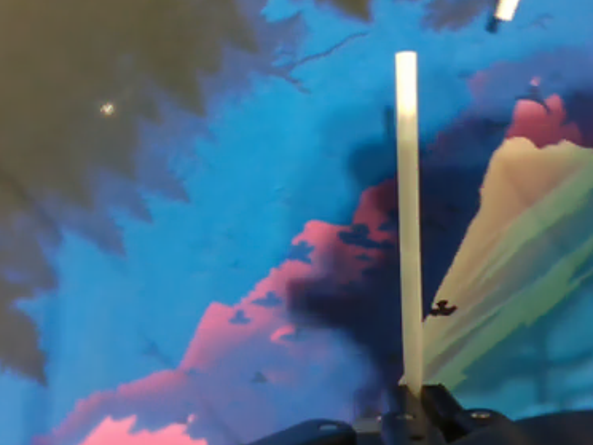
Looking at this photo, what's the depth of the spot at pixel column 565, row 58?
about 42.5 cm
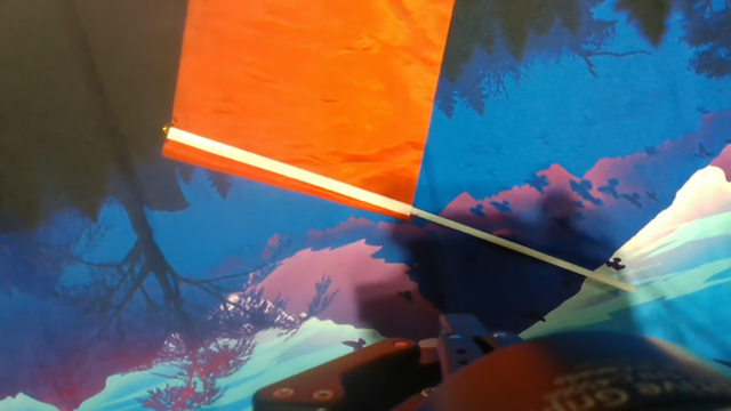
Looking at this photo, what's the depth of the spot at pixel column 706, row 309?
about 44.1 cm
